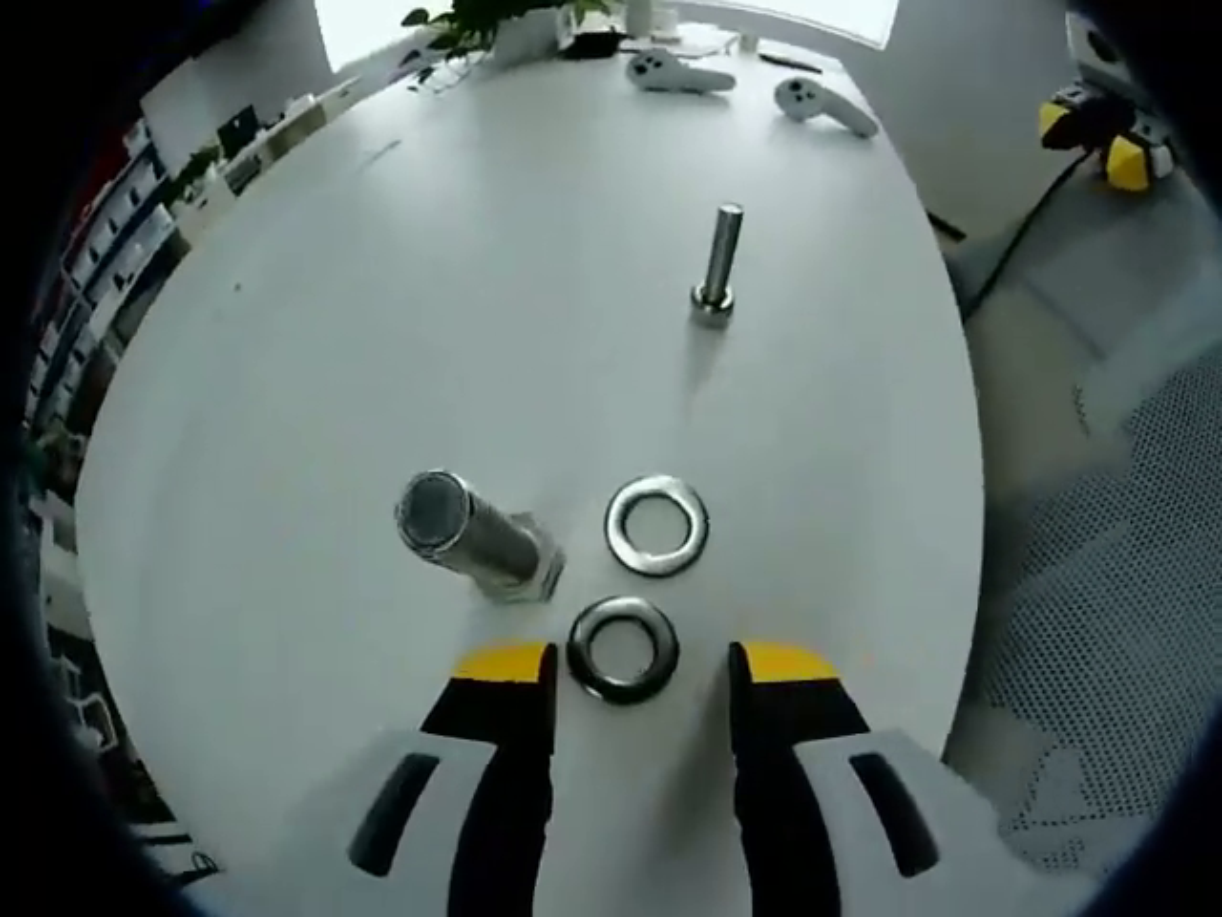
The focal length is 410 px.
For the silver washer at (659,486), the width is 3.7 centimeters.
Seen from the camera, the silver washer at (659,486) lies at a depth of 14.7 centimeters.
